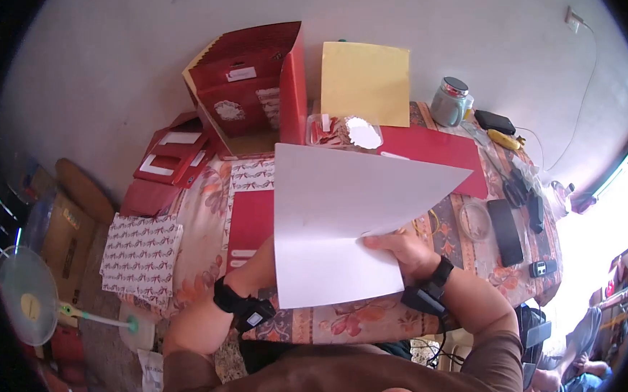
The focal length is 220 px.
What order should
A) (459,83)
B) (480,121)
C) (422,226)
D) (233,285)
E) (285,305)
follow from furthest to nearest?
(480,121) > (459,83) > (422,226) > (233,285) > (285,305)

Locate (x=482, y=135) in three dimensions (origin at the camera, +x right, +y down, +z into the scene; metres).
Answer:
(0.485, -0.176, 0.485)

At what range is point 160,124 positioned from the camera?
1.935ft

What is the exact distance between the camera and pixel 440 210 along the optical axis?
39.0 centimetres

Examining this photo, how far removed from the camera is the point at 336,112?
0.502m

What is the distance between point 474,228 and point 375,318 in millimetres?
267

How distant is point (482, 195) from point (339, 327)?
402mm

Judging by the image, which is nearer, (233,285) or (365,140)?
(233,285)

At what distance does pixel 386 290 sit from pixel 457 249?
0.628 feet

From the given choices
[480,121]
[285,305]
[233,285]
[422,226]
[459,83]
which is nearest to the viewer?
[285,305]

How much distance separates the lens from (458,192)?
0.403 meters

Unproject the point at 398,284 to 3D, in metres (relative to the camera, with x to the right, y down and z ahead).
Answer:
(0.117, 0.126, 0.278)

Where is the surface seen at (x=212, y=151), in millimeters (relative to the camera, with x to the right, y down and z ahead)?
(-250, -110, 499)

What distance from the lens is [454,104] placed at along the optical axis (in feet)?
1.458

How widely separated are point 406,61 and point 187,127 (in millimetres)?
616

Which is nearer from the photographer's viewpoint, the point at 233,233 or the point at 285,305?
the point at 285,305

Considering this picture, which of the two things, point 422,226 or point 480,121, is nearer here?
point 422,226

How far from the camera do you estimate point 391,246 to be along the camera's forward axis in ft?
0.945

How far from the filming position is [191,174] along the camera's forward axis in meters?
0.458

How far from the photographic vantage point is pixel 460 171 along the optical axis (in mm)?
171

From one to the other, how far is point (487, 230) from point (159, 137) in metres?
0.888

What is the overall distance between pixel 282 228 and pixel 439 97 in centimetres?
51.4

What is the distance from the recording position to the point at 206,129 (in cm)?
52.8
